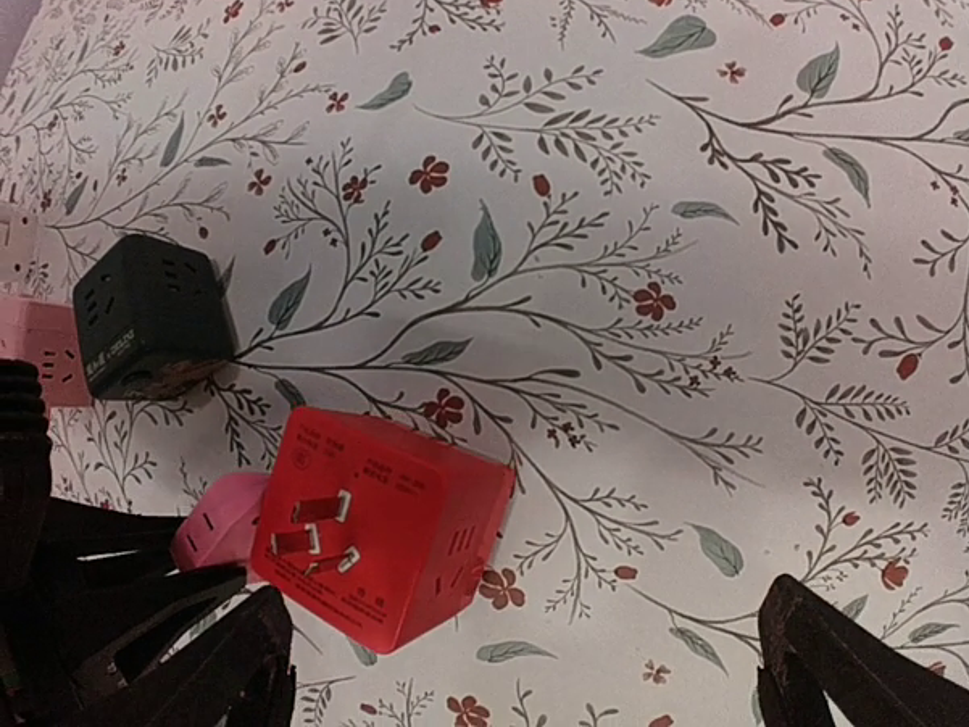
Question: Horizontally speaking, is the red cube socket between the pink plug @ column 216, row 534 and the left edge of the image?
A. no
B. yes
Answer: A.

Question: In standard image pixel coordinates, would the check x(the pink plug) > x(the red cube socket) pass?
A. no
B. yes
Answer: A.

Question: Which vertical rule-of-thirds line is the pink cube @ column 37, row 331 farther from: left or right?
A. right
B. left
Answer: A.

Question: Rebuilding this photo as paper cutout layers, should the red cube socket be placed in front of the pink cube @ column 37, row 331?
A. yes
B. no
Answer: A.

